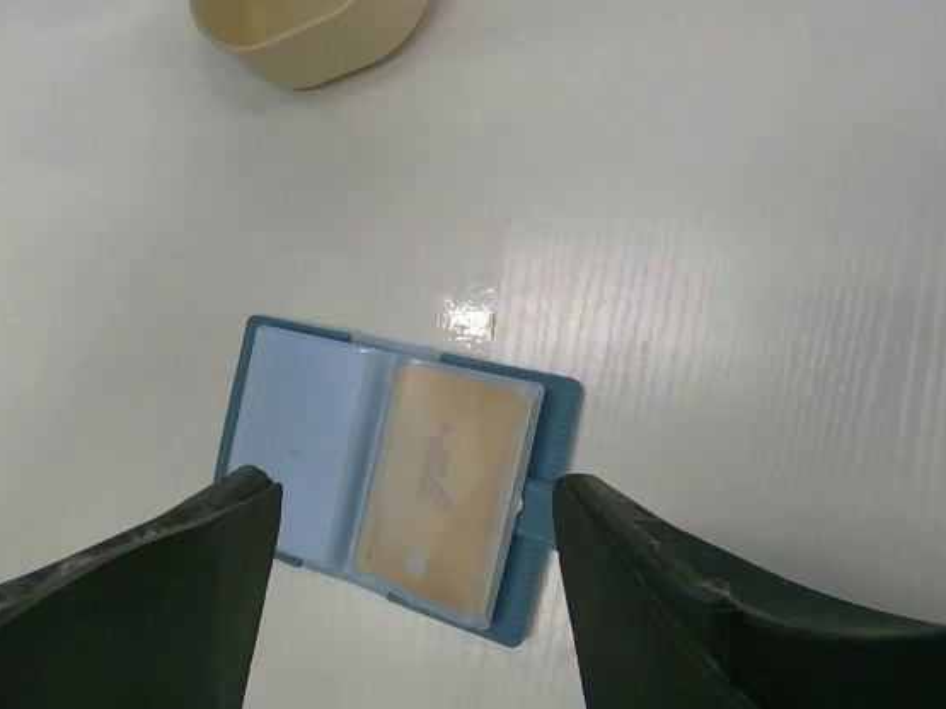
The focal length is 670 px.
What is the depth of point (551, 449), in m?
0.250
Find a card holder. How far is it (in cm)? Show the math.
Position in the image: (416, 461)
Endpoints: (367, 587), (417, 348)
Span in pixels = √((417 − 367)² + (587 − 348)²) = 244 px
Real span ≈ 10.1 cm
Distance = focal length × real span / span in pixels = 670 × 10.1 / 244 = 27.7 cm
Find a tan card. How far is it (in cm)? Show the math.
Position in the image: (454, 438)
Endpoints: (419, 595), (469, 375)
Span in pixels = √((469 − 419)² + (595 − 375)²) = 226 px
Real span ≈ 8.9 cm
Distance = focal length × real span / span in pixels = 670 × 8.9 / 226 = 26.4 cm
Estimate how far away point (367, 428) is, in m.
0.281
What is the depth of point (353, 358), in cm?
28.8
